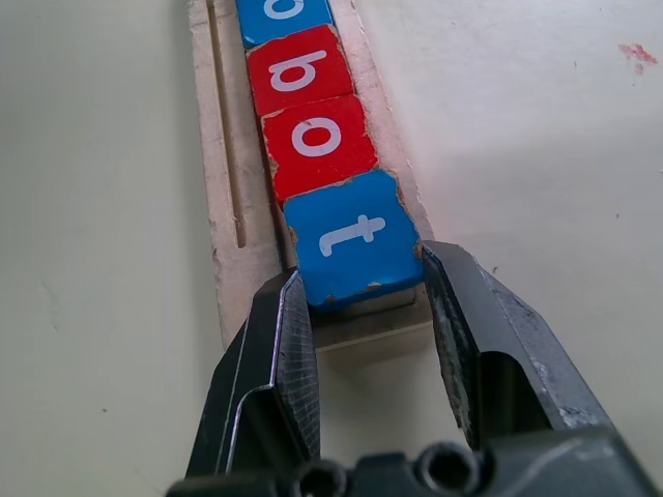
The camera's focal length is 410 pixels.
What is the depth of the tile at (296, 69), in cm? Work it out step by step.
Real span ≈ 2.9 cm
Edges: (251, 81), (344, 57)
Span in pixels = √((344 − 251)² + (81 − 57)²) = 96 px
Depth = focal length × real span / span in pixels = 410 × 2.9 / 96 = 12.4 cm
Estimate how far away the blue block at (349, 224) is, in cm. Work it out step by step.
Real span ≈ 2.9 cm
Edges: (338, 184), (371, 297)
Span in pixels = √((371 − 338)² + (297 − 184)²) = 118 px
Depth = focal length × real span / span in pixels = 410 × 2.9 / 118 = 10.1 cm
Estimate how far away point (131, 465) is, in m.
0.101
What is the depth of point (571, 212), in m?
0.115
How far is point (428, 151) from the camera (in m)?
0.127
